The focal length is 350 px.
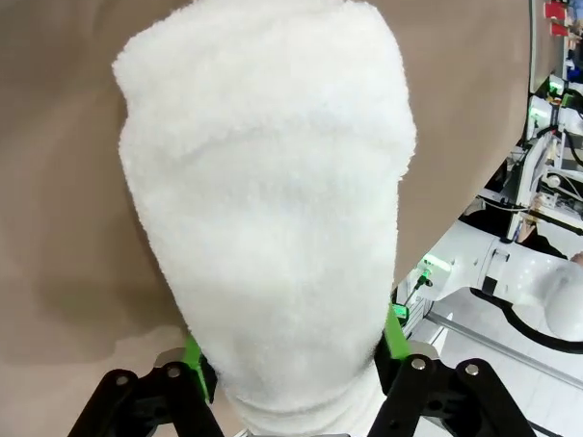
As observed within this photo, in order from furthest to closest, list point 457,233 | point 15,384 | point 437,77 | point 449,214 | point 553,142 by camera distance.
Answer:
point 553,142 → point 457,233 → point 449,214 → point 437,77 → point 15,384

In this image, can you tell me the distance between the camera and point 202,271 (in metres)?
0.091

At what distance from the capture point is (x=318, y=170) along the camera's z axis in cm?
7.9

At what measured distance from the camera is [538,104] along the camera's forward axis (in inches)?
47.75

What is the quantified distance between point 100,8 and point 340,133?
85 millimetres

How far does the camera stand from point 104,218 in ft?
0.356

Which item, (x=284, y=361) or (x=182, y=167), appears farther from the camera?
(x=284, y=361)

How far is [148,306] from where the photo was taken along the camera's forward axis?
13.2 centimetres

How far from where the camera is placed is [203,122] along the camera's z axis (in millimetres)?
74

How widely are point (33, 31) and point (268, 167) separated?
0.083 m

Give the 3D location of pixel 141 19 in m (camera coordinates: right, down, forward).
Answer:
(-0.049, -0.065, 0.094)

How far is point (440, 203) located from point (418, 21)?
0.590 ft

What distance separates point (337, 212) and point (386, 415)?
0.055m

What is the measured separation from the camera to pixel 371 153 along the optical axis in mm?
82

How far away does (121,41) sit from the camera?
0.093 metres

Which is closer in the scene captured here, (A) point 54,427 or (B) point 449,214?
(A) point 54,427

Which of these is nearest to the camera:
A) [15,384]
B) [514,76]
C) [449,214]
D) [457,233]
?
[15,384]

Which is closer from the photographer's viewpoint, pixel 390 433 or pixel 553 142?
pixel 390 433

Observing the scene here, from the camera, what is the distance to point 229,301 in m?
0.094

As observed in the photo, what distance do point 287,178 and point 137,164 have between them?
40 millimetres

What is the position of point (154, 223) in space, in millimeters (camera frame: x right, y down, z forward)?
(-37, 1, 91)

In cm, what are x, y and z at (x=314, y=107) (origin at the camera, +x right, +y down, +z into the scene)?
(0.5, -2.4, 7.3)

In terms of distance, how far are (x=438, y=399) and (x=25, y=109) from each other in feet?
0.497
